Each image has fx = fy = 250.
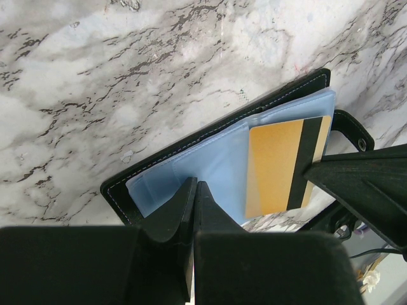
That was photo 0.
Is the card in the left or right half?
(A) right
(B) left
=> A
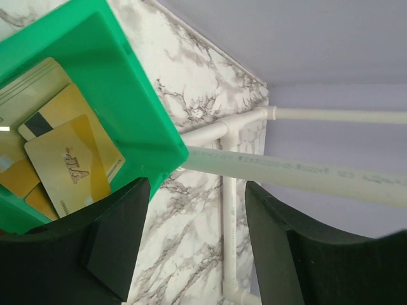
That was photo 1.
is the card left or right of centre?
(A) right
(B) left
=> B
